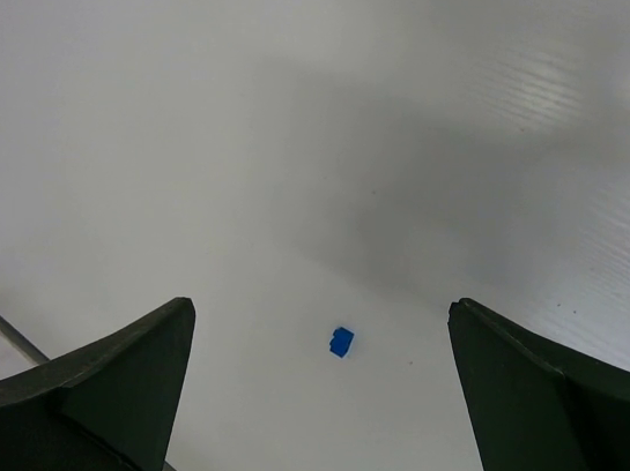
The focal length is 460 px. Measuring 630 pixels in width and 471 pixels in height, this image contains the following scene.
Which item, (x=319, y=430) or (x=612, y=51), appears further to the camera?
(x=319, y=430)

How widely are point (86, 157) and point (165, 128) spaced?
9.5cm

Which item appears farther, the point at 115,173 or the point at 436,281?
the point at 115,173

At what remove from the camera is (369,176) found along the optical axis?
0.807ft

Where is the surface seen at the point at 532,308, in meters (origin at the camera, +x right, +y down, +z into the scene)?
(0.108, 0.037, 0.222)

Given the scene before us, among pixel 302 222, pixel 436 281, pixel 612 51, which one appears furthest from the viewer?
pixel 302 222

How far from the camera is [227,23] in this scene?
26.3cm

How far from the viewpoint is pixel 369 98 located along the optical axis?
0.234 metres

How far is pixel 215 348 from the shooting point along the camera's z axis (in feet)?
1.144

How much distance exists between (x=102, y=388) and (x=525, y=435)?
86 millimetres

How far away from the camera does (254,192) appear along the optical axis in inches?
11.31

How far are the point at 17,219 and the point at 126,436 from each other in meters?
0.423

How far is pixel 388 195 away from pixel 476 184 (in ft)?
0.151

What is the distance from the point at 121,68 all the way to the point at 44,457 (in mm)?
299

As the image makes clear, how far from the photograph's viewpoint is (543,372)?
84mm

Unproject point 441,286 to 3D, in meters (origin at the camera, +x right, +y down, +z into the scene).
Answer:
(0.068, 0.028, 0.243)

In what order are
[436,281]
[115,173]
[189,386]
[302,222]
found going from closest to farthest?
[436,281] < [302,222] < [115,173] < [189,386]

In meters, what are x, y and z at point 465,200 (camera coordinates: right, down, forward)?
(0.075, -0.017, 0.224)

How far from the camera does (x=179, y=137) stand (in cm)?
30.6

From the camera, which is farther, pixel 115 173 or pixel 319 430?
pixel 115 173

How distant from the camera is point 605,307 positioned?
0.205 m

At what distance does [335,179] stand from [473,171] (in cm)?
7.5

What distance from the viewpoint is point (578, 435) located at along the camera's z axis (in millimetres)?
72
